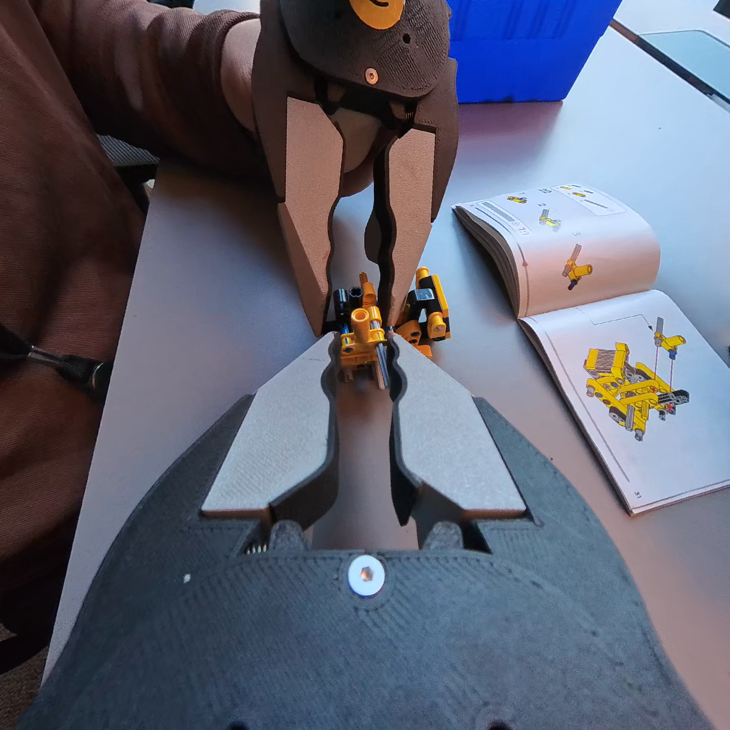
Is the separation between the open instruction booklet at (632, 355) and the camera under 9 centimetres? no
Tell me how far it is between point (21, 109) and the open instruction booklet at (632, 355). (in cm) 38.8 centimetres
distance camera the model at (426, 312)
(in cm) 16.2 centimetres
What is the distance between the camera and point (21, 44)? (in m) 0.197 metres
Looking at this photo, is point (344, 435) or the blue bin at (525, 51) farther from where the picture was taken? the blue bin at (525, 51)
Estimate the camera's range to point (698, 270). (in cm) 22.2 centimetres
